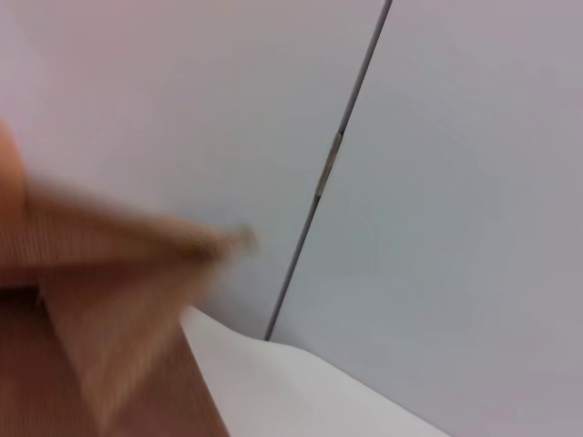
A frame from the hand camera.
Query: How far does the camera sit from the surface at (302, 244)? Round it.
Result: Maybe 15 inches.
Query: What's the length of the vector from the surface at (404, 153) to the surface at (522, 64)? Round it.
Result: About 3 inches.
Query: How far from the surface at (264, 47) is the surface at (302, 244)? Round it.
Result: It's about 5 inches.
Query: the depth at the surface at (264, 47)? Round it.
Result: Close to 15 inches.
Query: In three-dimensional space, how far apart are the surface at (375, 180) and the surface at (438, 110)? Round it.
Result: Roughly 2 inches.
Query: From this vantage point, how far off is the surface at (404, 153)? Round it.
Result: Looks like 13 inches.
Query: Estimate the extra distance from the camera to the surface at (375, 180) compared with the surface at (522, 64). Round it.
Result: Close to 2 inches.
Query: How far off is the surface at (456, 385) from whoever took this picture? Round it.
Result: I'd say 14 inches.
